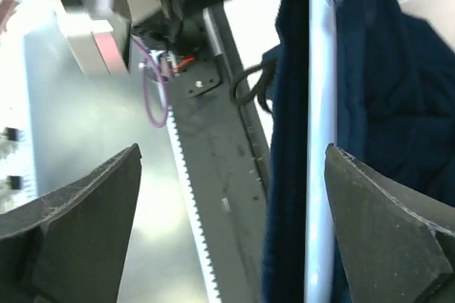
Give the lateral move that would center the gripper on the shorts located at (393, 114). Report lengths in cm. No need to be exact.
16 cm right
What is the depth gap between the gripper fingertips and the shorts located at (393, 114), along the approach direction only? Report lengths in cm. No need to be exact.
Approx. 16 cm
